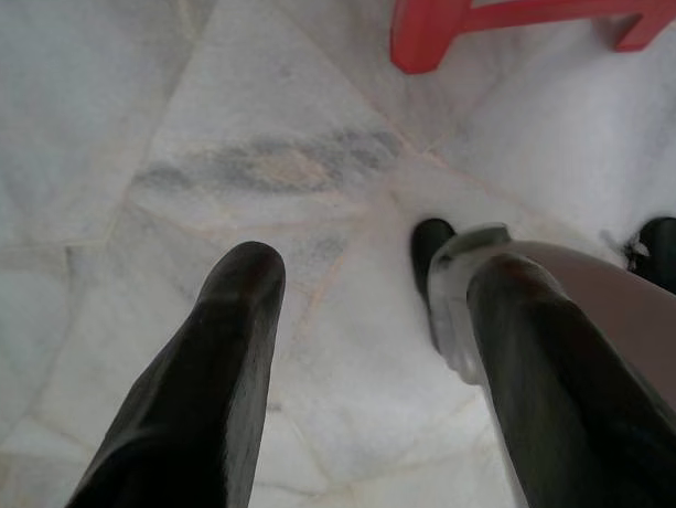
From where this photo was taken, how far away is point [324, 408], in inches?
26.1 in
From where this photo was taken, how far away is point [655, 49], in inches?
22.4 in
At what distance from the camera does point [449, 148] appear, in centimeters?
60.2 cm
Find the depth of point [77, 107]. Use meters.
0.650 m
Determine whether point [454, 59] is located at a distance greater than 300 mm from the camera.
yes
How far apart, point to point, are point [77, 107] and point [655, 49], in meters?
0.793 m
